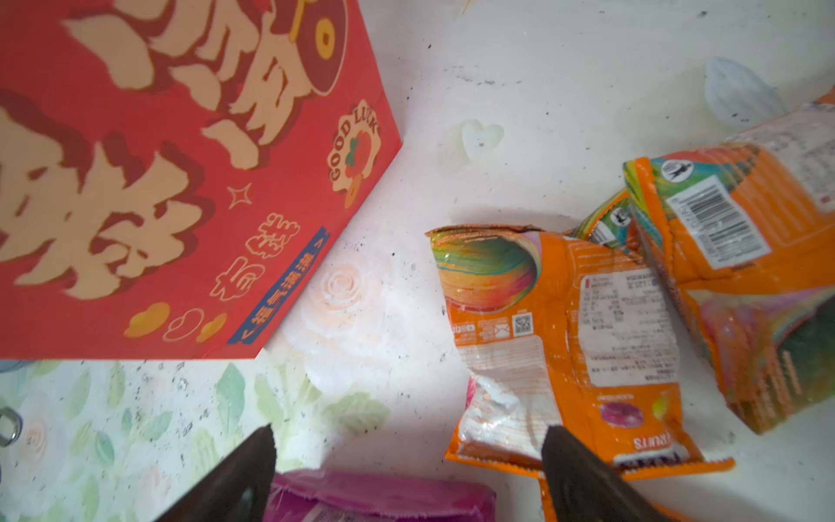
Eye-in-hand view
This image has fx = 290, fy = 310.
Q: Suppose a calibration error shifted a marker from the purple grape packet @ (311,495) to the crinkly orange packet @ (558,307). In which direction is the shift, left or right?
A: right
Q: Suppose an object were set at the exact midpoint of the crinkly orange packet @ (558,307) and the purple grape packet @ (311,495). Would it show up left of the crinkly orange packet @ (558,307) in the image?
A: yes
